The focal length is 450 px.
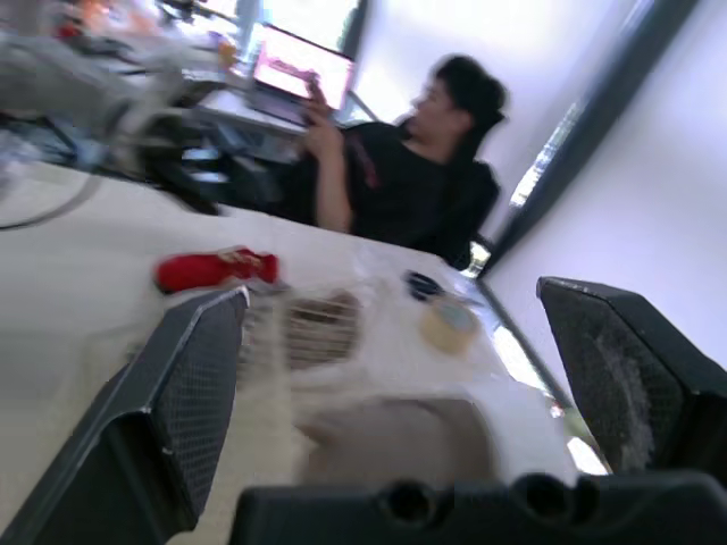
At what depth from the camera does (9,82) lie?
38.4cm

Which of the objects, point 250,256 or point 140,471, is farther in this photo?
point 250,256

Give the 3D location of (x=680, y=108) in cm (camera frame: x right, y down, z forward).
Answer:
(64.1, -33.3, 88.2)

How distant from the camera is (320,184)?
3.527ft

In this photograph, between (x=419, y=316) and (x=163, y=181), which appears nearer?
(x=163, y=181)

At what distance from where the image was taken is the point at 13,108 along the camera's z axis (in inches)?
15.62

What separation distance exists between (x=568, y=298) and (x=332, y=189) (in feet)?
3.298

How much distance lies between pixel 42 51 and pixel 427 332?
57.5cm

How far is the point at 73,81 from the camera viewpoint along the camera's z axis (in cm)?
39.9

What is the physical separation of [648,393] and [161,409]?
0.073 metres

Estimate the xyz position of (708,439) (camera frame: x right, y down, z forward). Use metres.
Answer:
(0.047, 0.023, 0.060)

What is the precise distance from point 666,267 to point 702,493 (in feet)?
3.167

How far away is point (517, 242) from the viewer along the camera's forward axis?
3.711 feet

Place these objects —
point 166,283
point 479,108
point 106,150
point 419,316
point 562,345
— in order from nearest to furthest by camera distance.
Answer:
point 562,345 → point 106,150 → point 166,283 → point 419,316 → point 479,108

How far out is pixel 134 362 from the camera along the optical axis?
0.224ft

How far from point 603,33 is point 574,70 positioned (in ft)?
0.324

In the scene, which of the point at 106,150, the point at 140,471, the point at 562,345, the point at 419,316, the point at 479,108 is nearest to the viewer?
the point at 140,471

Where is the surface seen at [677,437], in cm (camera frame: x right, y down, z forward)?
(4.5, 2.4, 6.2)

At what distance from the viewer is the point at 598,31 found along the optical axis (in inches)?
42.51

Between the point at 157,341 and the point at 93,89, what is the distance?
43.7 centimetres

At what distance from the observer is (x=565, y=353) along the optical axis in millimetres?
93

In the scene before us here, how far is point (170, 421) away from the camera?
0.065 metres
